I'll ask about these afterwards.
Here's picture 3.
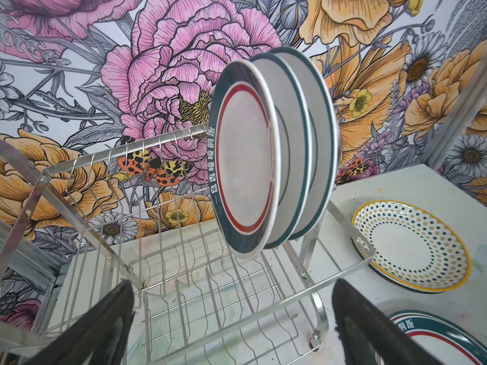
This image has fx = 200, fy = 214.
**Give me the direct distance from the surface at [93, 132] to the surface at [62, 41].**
138 mm

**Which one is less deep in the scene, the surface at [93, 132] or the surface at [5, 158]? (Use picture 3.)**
the surface at [5, 158]

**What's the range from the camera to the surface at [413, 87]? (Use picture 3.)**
529 mm

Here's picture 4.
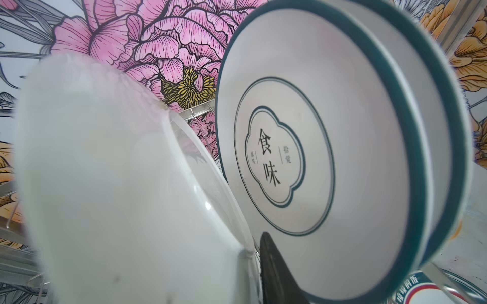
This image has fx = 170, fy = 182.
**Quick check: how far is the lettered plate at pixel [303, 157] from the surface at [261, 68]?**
63 mm

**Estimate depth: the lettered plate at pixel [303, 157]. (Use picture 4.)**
108 mm

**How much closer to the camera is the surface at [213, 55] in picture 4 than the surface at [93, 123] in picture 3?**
68 mm

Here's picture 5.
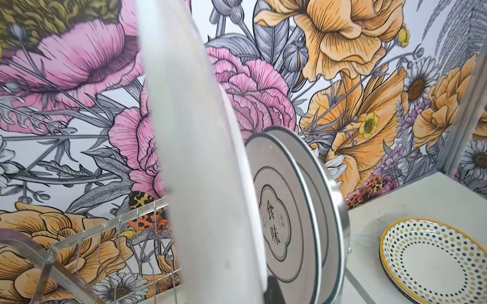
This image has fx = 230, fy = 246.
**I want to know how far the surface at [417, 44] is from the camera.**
488 mm

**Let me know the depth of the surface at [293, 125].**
478 mm

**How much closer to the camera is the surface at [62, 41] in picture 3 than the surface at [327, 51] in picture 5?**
148 mm

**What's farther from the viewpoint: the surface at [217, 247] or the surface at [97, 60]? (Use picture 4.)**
the surface at [97, 60]

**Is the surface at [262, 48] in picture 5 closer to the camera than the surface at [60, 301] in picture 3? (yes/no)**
yes

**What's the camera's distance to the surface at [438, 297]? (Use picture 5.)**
419 mm

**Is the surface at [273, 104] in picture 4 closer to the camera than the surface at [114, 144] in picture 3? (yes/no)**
yes

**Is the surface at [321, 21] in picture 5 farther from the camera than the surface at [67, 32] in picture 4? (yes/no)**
yes

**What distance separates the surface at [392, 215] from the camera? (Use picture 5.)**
620 mm

